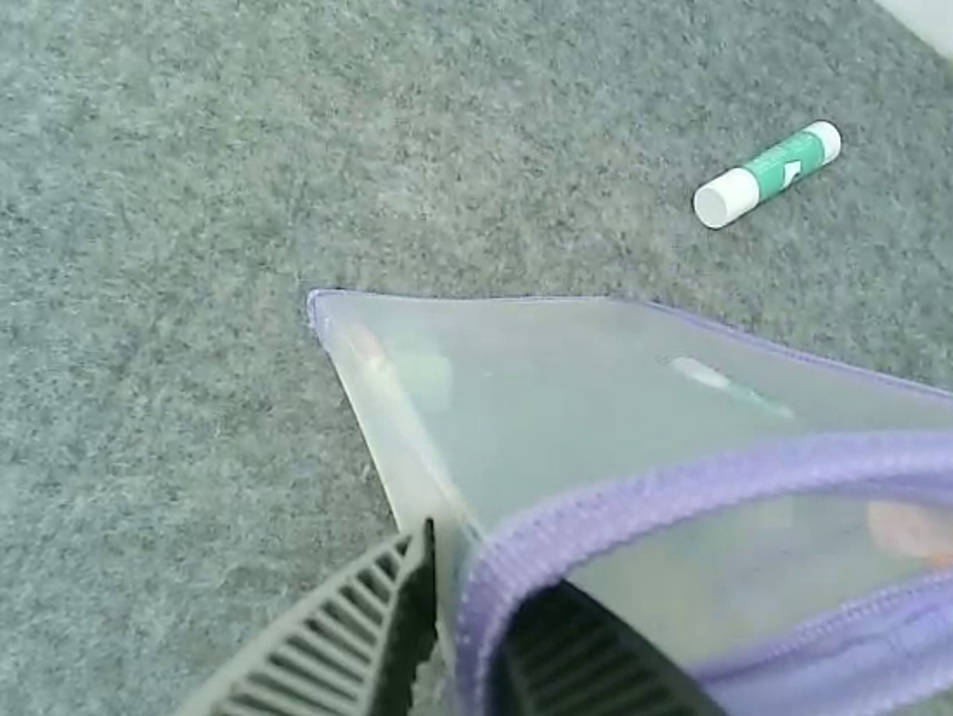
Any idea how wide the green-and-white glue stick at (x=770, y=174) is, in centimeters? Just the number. 2.0
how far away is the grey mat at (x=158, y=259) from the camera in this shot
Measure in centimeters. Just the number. 27.9
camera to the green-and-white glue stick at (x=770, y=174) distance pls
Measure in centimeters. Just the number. 36.8
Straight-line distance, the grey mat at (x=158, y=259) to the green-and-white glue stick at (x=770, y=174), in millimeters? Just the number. 269
